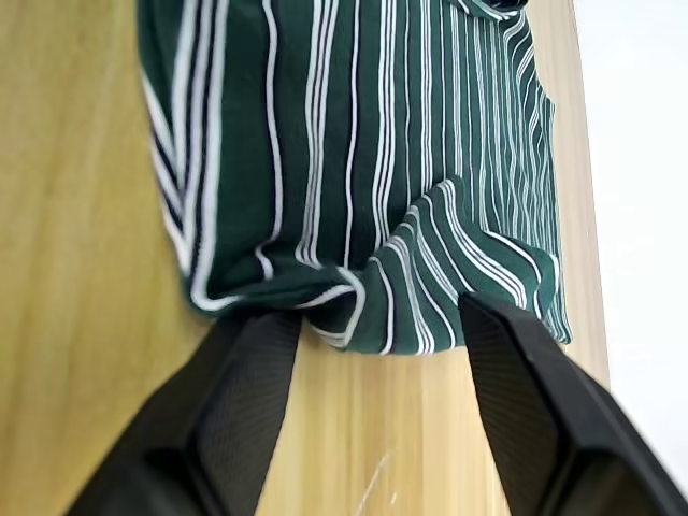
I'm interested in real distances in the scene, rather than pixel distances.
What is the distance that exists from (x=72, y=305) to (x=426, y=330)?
12.8cm

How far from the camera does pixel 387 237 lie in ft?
0.49

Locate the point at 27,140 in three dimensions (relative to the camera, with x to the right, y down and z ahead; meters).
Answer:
(-0.078, -0.033, 0.078)

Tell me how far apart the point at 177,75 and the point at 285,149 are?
36 mm

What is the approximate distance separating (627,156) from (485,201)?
575 mm

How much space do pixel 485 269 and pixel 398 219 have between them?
6.9 centimetres

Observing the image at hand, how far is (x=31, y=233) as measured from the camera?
77 mm

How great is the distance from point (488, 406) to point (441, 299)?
8.6 cm

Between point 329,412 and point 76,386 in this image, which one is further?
point 329,412

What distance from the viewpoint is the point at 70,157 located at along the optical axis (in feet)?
0.27

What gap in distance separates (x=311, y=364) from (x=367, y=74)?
5.13 inches

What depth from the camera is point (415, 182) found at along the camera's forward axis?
17.3 centimetres

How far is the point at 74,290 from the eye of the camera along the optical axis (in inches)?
3.18

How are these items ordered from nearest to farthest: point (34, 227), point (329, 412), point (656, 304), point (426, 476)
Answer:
point (34, 227)
point (329, 412)
point (426, 476)
point (656, 304)

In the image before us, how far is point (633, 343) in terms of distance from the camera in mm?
619

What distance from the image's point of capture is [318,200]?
0.402ft

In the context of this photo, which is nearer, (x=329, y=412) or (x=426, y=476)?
(x=329, y=412)

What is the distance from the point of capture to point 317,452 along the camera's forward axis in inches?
4.89

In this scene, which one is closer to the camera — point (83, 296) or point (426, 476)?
point (83, 296)

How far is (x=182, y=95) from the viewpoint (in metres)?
0.10

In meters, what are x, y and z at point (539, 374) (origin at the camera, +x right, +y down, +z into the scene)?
(0.035, 0.018, 0.061)

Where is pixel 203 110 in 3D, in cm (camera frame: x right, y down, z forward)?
(-4.5, -5.1, 10.1)

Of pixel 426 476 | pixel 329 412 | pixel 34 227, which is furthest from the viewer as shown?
pixel 426 476
